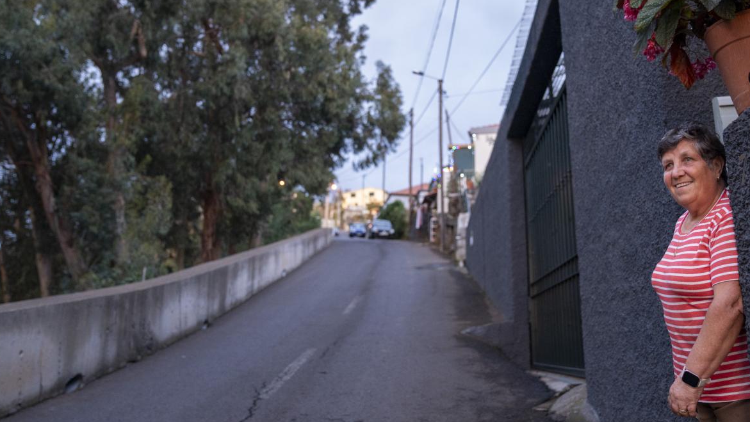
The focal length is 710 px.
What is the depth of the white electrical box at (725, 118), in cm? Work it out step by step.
Opposite edges: (718, 96), (722, 139)
Real size ≈ 18.0 cm
Size in the image = sqrt((722 - 718)^2 + (139 - 96)^2) = 43 px
Depth = focal length * real size / size in the image = 710 * 18.0 / 43 = 297.2 cm
